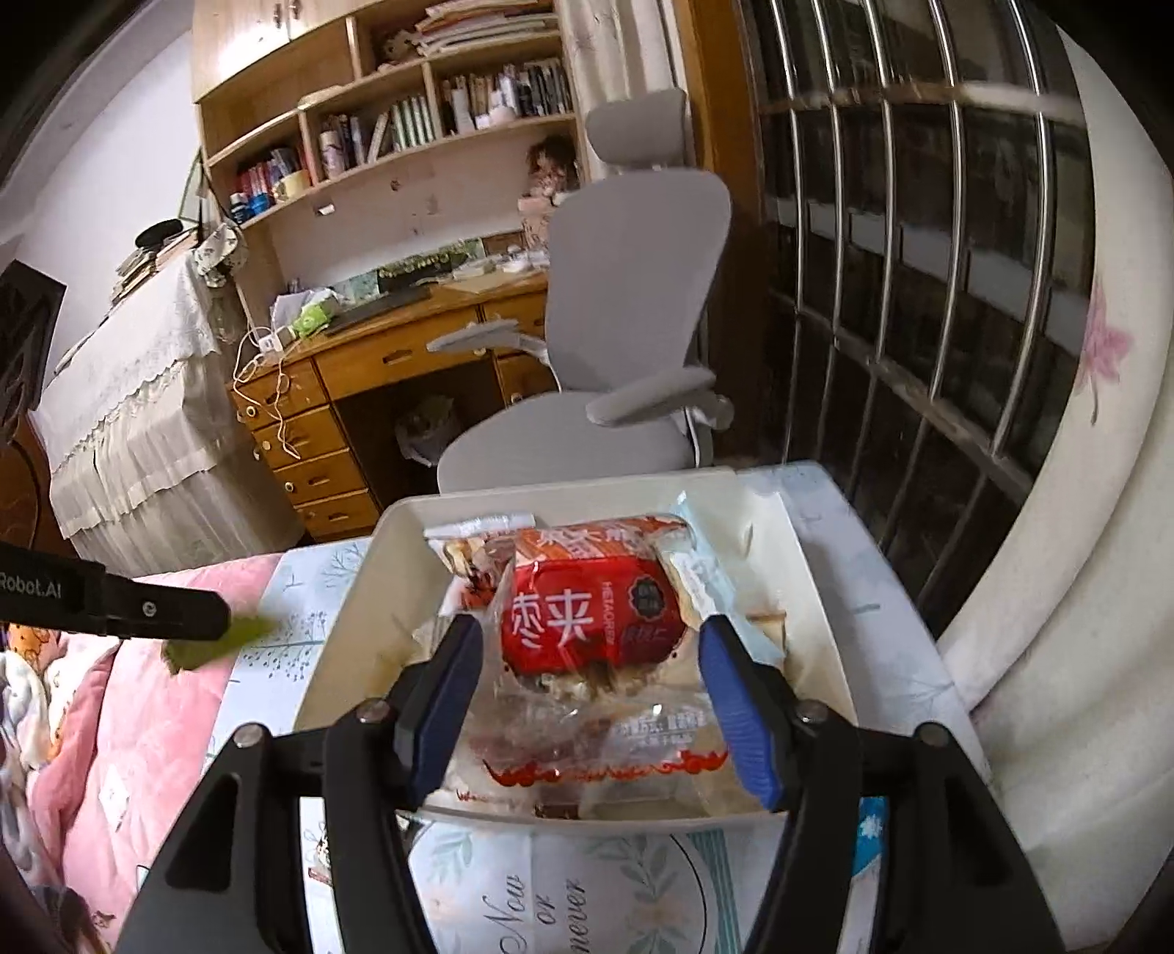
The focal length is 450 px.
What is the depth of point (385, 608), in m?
0.318
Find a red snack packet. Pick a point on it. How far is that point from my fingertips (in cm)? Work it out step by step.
Where the fingertips would meet: at (593, 629), depth ≈ 12.9 cm
Red snack packet: at (593, 591), depth ≈ 10.5 cm
Forward = object depth - fingertip depth = 10.5 - 12.9 = -2.4 cm
Right of the fingertips ≈ 0.0 cm
Down from the fingertips ≈ -1.6 cm
Distance = sqrt(forward^2 + right^2 + down^2) = sqrt((-2.4)^2 + 0.0^2 + (-1.6)^2) = 2.9 cm
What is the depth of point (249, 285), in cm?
103.3
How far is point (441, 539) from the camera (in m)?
0.353
